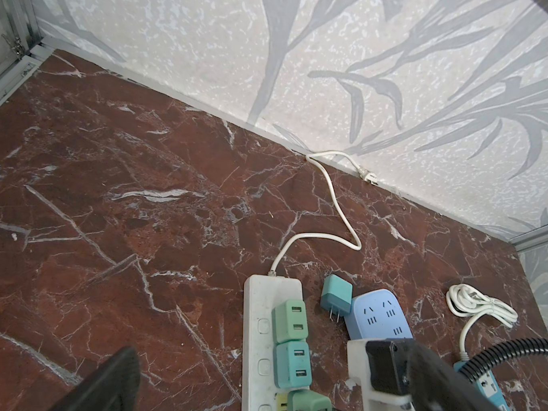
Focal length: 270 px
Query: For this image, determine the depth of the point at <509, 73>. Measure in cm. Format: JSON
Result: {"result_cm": 43.6}
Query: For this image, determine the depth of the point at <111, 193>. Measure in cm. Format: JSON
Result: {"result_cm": 36.6}
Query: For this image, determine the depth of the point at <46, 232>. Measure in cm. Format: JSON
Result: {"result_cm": 31.5}
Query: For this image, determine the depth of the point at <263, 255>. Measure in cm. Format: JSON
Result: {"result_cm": 41.7}
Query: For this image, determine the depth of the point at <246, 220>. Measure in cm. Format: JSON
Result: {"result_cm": 43.2}
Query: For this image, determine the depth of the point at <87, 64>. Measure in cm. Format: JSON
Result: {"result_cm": 44.5}
